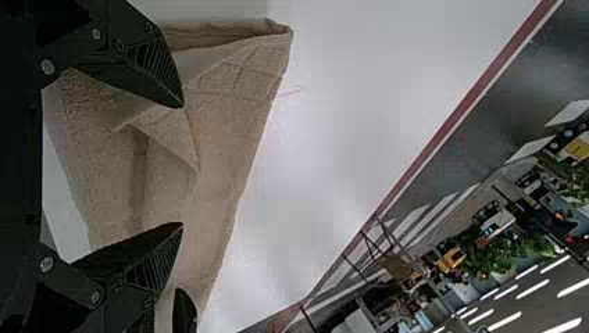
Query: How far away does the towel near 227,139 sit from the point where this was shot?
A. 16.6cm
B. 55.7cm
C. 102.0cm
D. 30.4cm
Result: D
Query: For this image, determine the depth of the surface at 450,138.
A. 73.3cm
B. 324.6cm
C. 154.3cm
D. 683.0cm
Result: B
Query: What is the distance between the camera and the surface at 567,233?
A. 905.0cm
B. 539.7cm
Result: B
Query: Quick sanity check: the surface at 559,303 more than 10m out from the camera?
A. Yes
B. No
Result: B
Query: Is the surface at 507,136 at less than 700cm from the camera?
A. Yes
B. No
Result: A
